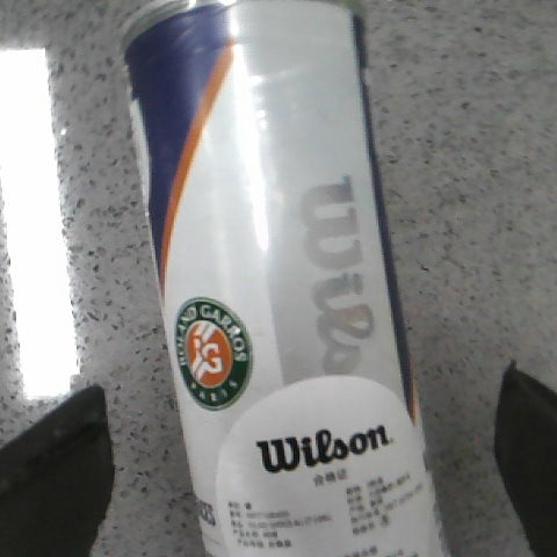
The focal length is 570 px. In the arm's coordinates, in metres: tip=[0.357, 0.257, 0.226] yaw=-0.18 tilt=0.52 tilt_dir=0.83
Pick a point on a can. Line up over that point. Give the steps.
Can: pixel (295, 393)
Spot straight below the gripper: (271, 399)
Gap right in the image ≈ 0.006 m
Gap up in the image ≈ 0.001 m
Image right, in the arm's axes = (cos(yaw), sin(yaw)) = (cos(-0.18), sin(-0.18)) = (0.984, -0.179)
Image up, in the arm's axes = (-sin(yaw), cos(yaw)) = (0.179, 0.984)
Move = gap right × image right + gap up × image up = 0.006 × (0.984, -0.179) + 0.001 × (0.179, 0.984) = (0.006, 0.000) m
Goal = tip + move = (0.357, 0.257) + (0.006, 0.000) = (0.363, 0.257) m
Length of the move = √(0.006² + 0.000²) = 0.006 m
Already lined up (within 0.02 m)? 0.006 < 0.02, so yes
